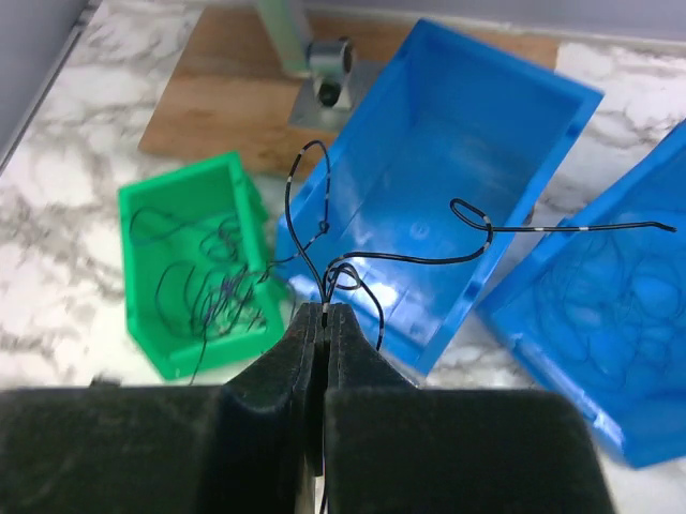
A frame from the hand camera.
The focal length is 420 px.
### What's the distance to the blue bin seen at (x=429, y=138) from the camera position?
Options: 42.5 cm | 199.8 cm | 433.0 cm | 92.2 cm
42.5 cm

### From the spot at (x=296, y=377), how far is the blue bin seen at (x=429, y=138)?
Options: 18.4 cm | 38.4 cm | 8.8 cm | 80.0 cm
38.4 cm

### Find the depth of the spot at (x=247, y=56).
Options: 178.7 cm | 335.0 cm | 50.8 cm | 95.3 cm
50.8 cm

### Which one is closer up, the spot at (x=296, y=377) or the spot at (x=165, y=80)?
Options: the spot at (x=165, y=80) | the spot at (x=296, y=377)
the spot at (x=296, y=377)

